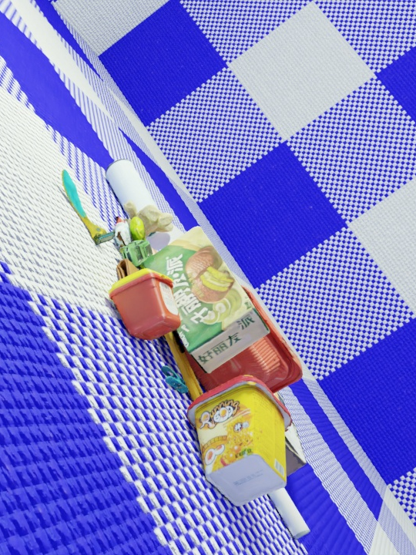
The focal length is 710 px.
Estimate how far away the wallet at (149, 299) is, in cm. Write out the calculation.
Opposite edges: (144, 268), (144, 340)
Physical size across the view ≈ 11.1 cm
Size in pixels = 340 - 268 = 72 px
Depth = focal length · physical size / size in pixels = 710 · 11.1 / 72 = 109.5 cm
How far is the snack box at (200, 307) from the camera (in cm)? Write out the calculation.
Opposite edges: (166, 245), (237, 354)
Physical size across the view ≈ 19.8 cm
Size in pixels = √((237 - 166)² + (354 - 245)²) = 130 px
Depth = focal length · physical size / size in pixels = 710 · 19.8 / 130 = 108.1 cm
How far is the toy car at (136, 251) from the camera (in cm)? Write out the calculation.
Opposite edges: (120, 247), (141, 266)
Physical size across the view ≈ 4.9 cm
Size in pixels = √((141 - 120)² + (266 - 247)²) = 28 px
Depth = focal length · physical size / size in pixels = 710 · 4.9 / 28 = 124.3 cm
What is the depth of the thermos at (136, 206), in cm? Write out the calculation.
Opposite edges: (111, 163), (169, 242)
Physical size across the view ≈ 20.7 cm
Size in pixels = √((169 - 111)² + (242 - 163)²) = 98 px
Depth = focal length · physical size / size in pixels = 710 · 20.7 / 98 = 150.0 cm
